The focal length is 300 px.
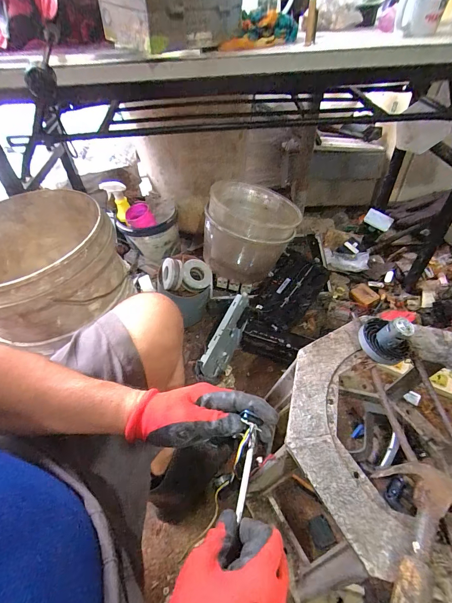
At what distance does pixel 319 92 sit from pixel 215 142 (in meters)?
0.34

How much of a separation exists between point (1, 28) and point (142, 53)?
0.911 feet

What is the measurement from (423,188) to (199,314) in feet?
3.73

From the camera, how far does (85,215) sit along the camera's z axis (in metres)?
0.66

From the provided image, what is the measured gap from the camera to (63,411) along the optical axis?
0.34 m

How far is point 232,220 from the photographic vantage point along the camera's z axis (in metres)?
0.85

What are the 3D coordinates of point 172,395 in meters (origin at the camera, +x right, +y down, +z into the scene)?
(-0.063, 0.111, 0.350)

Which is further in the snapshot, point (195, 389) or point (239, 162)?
point (239, 162)

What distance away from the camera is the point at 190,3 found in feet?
1.50

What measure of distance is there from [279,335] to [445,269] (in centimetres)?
69.9

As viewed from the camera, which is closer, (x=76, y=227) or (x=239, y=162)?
(x=76, y=227)

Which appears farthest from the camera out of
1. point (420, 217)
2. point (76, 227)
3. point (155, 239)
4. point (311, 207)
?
point (311, 207)

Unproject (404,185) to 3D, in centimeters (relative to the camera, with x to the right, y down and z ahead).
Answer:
(75.0, -48.7, 123.9)

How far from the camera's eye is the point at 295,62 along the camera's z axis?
540 millimetres

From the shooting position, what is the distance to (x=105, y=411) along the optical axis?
0.34 m

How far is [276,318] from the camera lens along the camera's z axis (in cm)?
92.7

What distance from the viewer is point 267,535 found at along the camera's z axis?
0.862ft

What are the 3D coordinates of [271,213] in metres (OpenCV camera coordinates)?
(0.166, -0.320, 1.074)

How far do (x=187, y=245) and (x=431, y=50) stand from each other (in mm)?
1067

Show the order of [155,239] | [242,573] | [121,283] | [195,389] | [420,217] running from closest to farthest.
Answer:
[242,573] → [195,389] → [121,283] → [155,239] → [420,217]

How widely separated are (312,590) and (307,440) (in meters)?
0.29

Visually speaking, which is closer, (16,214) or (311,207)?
(16,214)

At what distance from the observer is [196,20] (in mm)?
507
